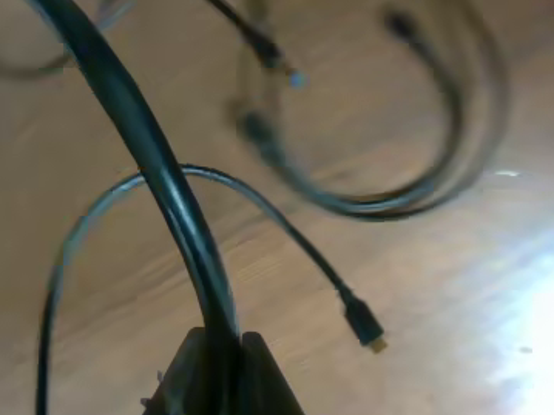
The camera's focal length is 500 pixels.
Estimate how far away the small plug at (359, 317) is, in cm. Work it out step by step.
Real size ≈ 5.1 cm
Edge pixels: (345, 294), (380, 350)
Size in pixels = √((380 - 345)² + (350 - 294)²) = 66 px
Distance = focal length · real size / size in pixels = 500 · 5.1 / 66 = 38.6 cm
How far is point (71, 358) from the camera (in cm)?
42.8
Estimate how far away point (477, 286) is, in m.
0.37
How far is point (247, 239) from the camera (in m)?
0.40
